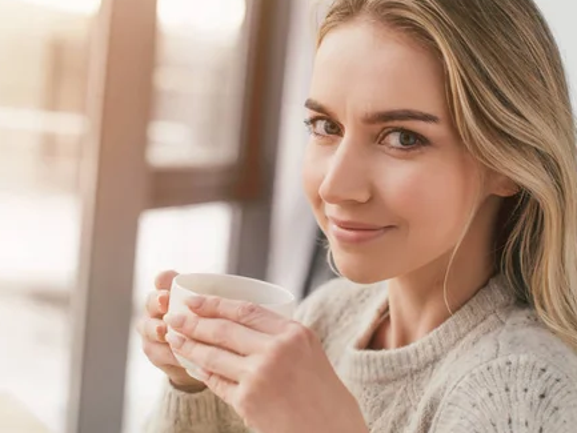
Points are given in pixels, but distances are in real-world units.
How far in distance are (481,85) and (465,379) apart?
0.96 ft

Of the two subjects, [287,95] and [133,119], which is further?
[287,95]

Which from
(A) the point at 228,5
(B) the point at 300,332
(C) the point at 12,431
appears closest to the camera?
(B) the point at 300,332

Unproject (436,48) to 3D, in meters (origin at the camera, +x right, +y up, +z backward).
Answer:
(0.15, 0.17, -0.93)

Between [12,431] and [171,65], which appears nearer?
[12,431]

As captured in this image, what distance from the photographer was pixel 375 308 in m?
1.21

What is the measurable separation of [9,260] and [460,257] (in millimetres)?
2558

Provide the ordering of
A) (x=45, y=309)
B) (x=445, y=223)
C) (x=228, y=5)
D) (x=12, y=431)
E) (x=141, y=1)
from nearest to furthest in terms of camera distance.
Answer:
(x=445, y=223)
(x=12, y=431)
(x=141, y=1)
(x=228, y=5)
(x=45, y=309)

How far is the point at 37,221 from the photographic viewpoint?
2943 millimetres

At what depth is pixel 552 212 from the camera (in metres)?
0.98

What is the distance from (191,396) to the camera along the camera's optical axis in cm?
118

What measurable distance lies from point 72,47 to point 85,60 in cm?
9

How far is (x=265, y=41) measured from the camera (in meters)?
2.68

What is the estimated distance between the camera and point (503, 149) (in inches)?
36.9

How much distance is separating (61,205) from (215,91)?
0.63 m

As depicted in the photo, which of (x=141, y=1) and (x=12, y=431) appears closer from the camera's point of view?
(x=12, y=431)

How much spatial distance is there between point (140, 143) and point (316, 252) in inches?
27.3

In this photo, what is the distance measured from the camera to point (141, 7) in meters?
2.06

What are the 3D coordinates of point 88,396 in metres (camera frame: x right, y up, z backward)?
(-0.48, -0.44, -2.19)

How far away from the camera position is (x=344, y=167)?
3.07 ft

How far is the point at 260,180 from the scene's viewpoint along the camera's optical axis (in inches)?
109

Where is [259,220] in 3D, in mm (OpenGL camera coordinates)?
(-90, -12, -2807)

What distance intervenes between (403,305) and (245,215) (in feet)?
5.55
